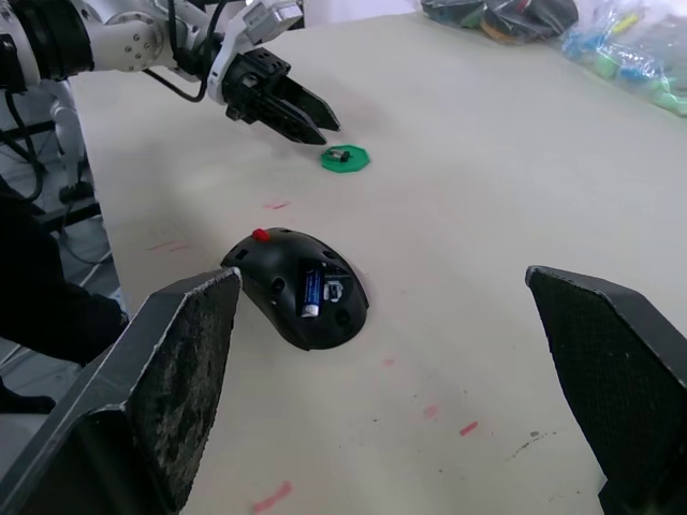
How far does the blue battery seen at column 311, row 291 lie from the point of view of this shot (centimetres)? 24.9 centimetres
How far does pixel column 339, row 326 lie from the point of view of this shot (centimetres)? 24.4 centimetres
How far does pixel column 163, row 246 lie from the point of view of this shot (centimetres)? 31.9 centimetres
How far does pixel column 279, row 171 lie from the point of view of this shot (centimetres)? 39.4 centimetres
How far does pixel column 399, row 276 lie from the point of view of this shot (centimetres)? 28.9 centimetres
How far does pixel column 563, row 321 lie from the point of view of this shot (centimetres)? 8.7 centimetres
